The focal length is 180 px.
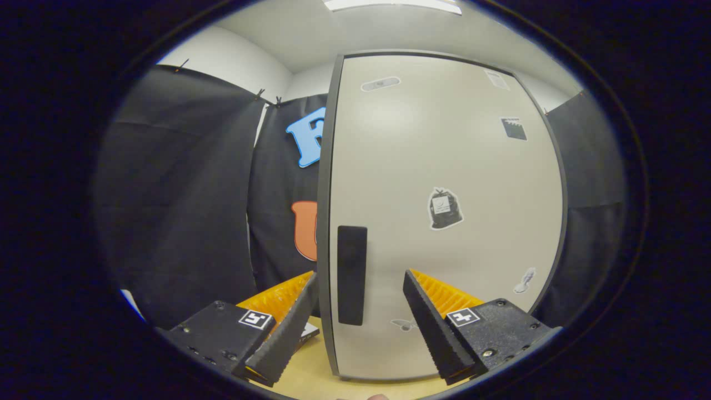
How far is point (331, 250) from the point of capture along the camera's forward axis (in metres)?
0.208

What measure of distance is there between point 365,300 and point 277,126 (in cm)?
112.7

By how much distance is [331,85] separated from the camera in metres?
0.226

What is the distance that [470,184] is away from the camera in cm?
18.0

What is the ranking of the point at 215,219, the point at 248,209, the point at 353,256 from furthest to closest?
the point at 248,209, the point at 215,219, the point at 353,256

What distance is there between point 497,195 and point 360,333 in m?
0.288

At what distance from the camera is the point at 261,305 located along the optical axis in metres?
0.080

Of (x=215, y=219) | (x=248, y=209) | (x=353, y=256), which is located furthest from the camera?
(x=248, y=209)

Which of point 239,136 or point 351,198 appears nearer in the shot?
point 351,198

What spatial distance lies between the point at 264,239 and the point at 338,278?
2.797 ft

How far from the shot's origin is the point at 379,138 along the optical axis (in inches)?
8.09

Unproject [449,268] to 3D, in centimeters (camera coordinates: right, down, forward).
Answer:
(11.2, 8.9, 18.3)

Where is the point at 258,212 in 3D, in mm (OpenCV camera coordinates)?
(-551, 53, 885)

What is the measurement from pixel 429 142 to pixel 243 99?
1.182m

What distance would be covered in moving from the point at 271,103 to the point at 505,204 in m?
1.349

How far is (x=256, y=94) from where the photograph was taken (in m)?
0.826

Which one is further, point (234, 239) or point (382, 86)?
point (234, 239)

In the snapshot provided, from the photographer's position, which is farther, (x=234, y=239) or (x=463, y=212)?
(x=234, y=239)

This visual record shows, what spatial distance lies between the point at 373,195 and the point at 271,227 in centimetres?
81.9

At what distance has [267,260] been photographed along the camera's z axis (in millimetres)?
855

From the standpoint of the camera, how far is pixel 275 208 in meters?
0.866

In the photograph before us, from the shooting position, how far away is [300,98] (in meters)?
0.938

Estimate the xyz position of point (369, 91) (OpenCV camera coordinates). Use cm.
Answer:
(1.8, -18.5, 21.2)
